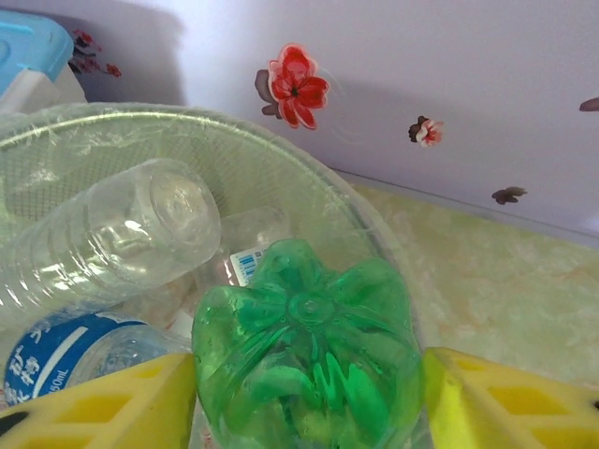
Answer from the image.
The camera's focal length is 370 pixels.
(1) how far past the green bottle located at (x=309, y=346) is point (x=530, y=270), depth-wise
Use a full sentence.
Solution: From the viewpoint, point (x=530, y=270) is farther than the green bottle located at (x=309, y=346) by approximately 35.3cm.
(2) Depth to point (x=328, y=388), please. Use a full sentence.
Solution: Point (x=328, y=388) appears at a camera distance of 8.1cm.
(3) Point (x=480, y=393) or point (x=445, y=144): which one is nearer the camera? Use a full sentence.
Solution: Of point (x=445, y=144) and point (x=480, y=393), the one nearer the lens is point (x=480, y=393).
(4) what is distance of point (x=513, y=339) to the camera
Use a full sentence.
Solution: The distance from the camera to point (x=513, y=339) is 40.4cm.
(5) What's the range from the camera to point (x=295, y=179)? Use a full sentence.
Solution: The depth of point (x=295, y=179) is 17.5cm.
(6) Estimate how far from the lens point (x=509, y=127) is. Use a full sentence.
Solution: The camera depth at point (x=509, y=127) is 36.9cm.
